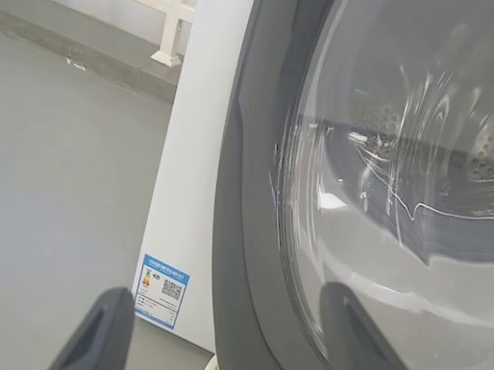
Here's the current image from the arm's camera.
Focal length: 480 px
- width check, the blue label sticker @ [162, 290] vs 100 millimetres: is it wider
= No
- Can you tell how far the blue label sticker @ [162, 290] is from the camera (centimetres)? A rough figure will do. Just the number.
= 61
